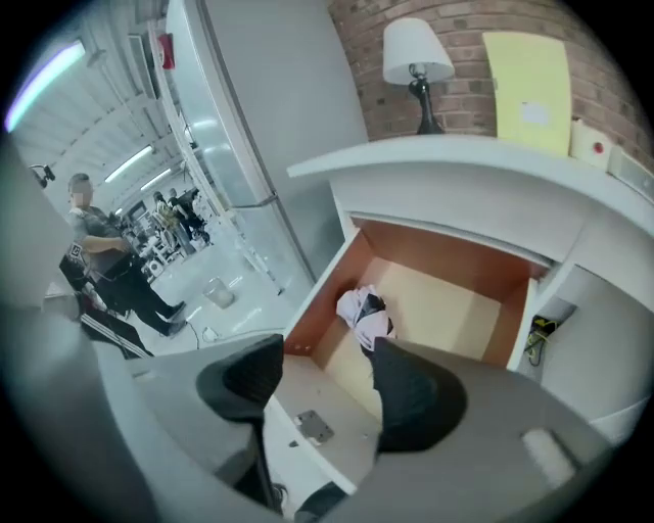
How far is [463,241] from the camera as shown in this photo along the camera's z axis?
161 mm

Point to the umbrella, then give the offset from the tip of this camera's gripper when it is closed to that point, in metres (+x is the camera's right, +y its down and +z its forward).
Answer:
(367, 316), offset (0.065, 0.026, 0.117)

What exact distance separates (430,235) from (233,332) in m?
1.345

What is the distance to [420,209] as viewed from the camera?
0.507 ft

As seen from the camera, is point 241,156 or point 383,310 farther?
point 241,156

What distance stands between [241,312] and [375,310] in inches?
48.96

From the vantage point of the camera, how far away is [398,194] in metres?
0.159

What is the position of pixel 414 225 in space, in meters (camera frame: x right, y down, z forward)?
(0.114, -0.051, 0.188)

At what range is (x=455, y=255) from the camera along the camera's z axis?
19.4 cm

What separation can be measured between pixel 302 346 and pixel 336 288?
0.130 meters

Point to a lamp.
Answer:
(418,56)

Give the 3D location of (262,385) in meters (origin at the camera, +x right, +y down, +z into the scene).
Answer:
(-0.035, 0.064, 0.065)

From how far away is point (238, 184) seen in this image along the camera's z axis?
35.9cm

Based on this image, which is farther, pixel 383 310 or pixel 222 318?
pixel 222 318

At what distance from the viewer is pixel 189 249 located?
1.714 metres

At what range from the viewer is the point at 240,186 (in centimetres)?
35.8

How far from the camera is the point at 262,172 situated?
0.321m

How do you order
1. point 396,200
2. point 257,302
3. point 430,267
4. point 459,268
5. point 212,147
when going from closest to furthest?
point 396,200
point 459,268
point 430,267
point 212,147
point 257,302

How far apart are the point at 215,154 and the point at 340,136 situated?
0.416m
